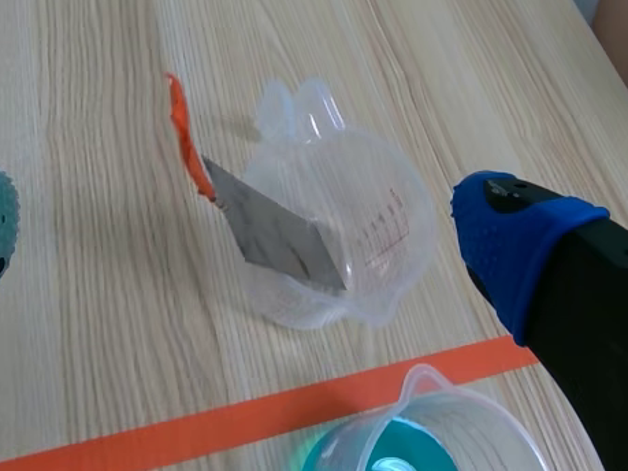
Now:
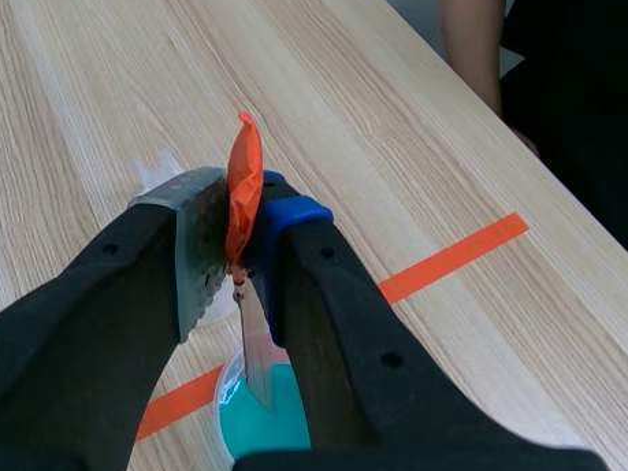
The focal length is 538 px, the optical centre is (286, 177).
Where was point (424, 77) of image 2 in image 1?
[597, 91]
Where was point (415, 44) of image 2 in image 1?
[591, 48]
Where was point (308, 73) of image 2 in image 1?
[467, 41]
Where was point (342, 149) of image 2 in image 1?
[493, 148]
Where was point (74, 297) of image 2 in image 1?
on the gripper
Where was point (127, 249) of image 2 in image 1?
on the gripper
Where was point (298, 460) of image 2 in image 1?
on the gripper
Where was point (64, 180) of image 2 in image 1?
[149, 77]
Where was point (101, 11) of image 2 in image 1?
out of view
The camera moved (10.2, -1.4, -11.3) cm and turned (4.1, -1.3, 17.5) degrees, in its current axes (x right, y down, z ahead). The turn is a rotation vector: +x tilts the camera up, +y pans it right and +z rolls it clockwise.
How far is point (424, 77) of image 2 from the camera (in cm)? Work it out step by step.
Match in image 1: (597, 91)
Lens distortion: small
Without the rotation = (597, 91) rotated by (-4.1, 1.3, -17.5) degrees = (574, 38)
Parallax in x = 574 − 424 = 150 px
Pixels from centre = 574 − 286 = 288 px
Depth = (focal length × move right − pixels from centre × move ahead) ÷ parallax = (538 × 10.2 − 288 × (-11.3)) ÷ 150 = (5487.6 − (-3254.4)) ÷ 150 = 8742 ÷ 150 = 58.3 cm
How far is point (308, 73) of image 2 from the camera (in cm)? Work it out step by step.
Match in image 1: (467, 41)
Lens distortion: small
Without the rotation = (467, 41) rotated by (-4.1, 1.3, -17.5) degrees = (434, 31)
Parallax in x = 434 − 308 = 126 px
Pixels from centre = 434 − 286 = 148 px
Depth = (focal length × move right − pixels from centre × move ahead) ÷ parallax = (538 × 10.2 − 148 × (-11.3)) ÷ 126 = (5487.6 − (-1672.4)) ÷ 126 = 7160 ÷ 126 = 56.8 cm
